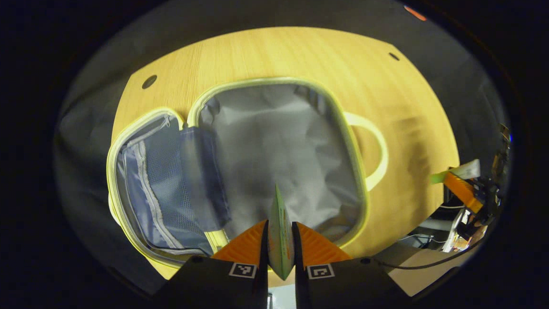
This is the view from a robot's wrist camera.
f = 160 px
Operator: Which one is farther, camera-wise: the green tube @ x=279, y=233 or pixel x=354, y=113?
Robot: pixel x=354, y=113
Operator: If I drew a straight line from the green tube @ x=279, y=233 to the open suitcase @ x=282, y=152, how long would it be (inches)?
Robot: around 7.3 in
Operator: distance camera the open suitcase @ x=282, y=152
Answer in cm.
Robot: around 27.0 cm
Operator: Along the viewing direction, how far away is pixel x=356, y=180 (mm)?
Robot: around 207 mm
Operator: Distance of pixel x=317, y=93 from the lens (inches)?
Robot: around 9.2 in
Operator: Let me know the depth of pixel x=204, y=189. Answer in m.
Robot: around 0.187 m
